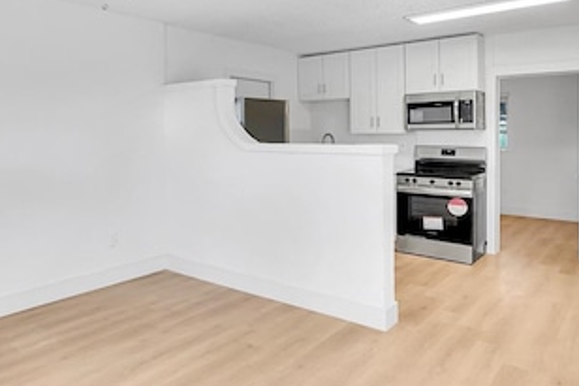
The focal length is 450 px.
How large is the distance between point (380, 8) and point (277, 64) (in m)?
2.09

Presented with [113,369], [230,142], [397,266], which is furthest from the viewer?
[397,266]

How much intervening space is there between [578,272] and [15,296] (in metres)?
4.95

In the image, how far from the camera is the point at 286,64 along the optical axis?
596 centimetres

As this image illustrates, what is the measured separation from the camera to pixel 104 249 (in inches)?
150

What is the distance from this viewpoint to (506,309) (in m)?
3.89

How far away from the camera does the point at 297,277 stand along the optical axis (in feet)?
12.1

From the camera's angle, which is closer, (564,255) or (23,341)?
(23,341)

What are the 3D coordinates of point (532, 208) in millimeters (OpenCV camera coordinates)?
(3418, 123, 7632)

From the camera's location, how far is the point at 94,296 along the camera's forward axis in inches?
141

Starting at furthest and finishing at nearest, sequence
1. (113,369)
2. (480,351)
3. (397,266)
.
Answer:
(397,266), (480,351), (113,369)

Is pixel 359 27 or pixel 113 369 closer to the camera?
pixel 113 369

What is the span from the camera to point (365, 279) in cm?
340

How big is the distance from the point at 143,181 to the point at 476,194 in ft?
11.0

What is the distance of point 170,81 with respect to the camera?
4261 millimetres

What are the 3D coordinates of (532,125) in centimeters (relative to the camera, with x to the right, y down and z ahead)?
(345, -109, 750)

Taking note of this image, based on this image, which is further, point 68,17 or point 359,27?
point 359,27

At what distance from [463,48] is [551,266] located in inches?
91.2

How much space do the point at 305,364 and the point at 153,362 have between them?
882mm

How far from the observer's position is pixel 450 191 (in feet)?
16.7

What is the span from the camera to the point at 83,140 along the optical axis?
350cm

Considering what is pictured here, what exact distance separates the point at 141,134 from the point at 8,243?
151 centimetres

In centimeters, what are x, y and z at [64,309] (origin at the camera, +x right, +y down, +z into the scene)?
(-172, 87, 329)
